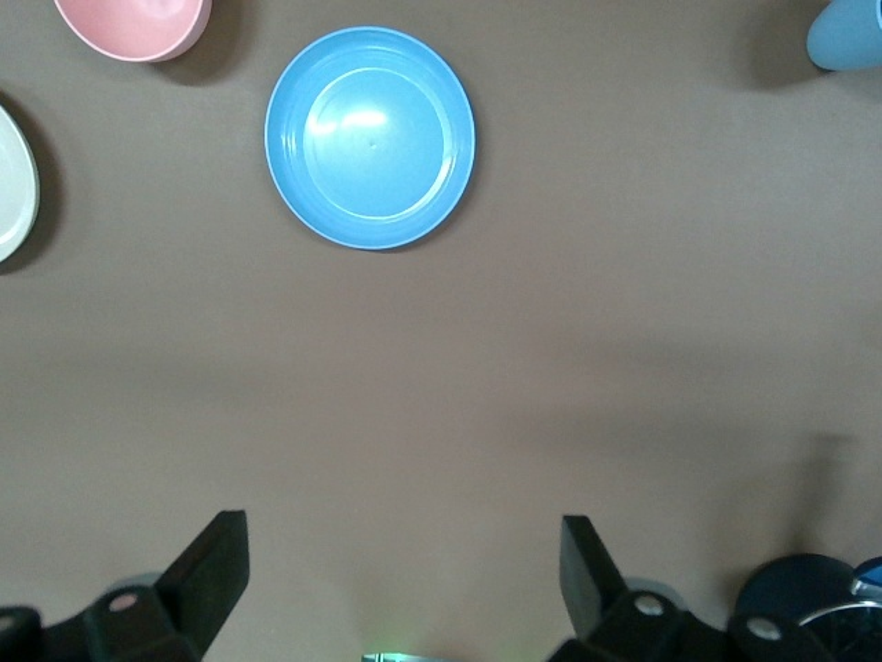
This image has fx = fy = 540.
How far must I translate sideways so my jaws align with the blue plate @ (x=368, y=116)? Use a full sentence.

The arm's lateral step to align the jaws with the blue plate @ (x=368, y=116) is 5.9 centimeters left.

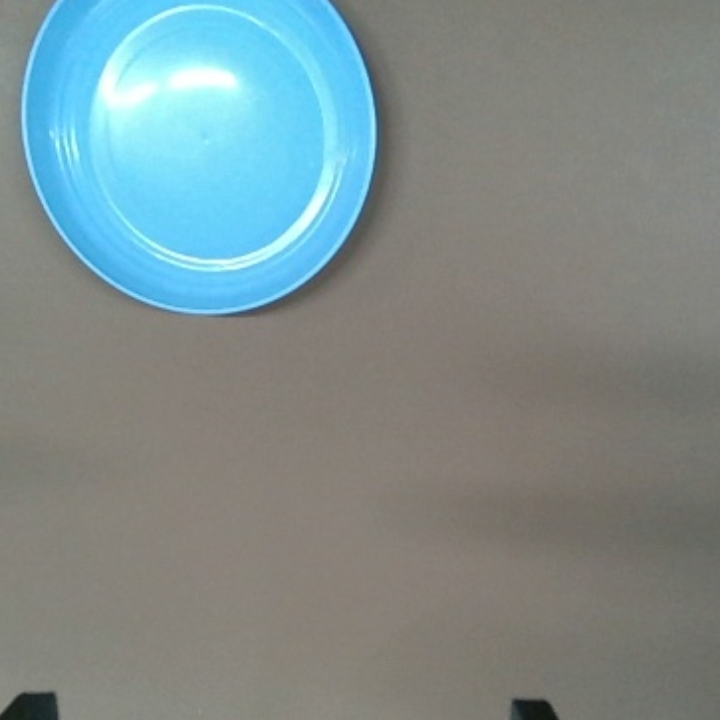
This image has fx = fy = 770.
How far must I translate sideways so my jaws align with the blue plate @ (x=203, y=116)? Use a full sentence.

The arm's lateral step to align the jaws with the blue plate @ (x=203, y=116) is 6.6 centimeters left.

